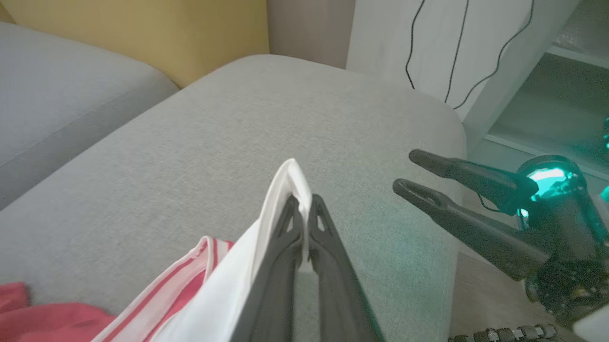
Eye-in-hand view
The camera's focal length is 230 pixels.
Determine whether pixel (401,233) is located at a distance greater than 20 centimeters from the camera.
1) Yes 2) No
1
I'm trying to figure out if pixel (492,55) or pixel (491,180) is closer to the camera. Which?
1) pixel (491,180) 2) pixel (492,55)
1
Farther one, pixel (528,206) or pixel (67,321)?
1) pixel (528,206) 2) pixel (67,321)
2
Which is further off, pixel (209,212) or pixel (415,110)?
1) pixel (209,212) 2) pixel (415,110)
2
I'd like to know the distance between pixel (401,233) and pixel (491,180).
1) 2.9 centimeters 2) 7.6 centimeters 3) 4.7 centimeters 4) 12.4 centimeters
4
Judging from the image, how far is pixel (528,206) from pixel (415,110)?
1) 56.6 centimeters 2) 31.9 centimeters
2
